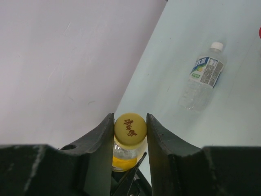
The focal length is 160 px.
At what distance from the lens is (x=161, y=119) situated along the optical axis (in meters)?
0.573

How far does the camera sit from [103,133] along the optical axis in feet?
0.322

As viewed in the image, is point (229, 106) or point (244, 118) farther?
point (229, 106)

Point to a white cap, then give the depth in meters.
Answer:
[217,45], 0.425 meters

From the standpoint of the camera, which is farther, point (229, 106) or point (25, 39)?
point (25, 39)

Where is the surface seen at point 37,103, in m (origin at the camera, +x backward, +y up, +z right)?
(-0.664, -0.019, -0.401)

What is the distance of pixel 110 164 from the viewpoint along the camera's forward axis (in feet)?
0.363

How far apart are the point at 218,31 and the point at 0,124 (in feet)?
2.812

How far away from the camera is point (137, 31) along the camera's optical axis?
75.1cm

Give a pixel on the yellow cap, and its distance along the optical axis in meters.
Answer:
(129, 127), 0.136 meters

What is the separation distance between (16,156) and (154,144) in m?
0.076

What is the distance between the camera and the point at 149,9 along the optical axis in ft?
2.412

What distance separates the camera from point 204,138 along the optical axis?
43.8 centimetres

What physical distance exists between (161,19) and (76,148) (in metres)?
0.754

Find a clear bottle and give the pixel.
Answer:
[202,78]

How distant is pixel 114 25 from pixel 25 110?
1.690 feet

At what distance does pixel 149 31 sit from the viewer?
783 millimetres

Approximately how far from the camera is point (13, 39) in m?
0.540

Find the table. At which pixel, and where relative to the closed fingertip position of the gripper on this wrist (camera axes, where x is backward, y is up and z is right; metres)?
[228,130], offset (-0.246, -0.063, 0.242)

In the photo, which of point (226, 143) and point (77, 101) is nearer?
point (226, 143)

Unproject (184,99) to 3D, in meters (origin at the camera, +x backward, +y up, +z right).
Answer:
(-0.446, -0.001, 0.147)
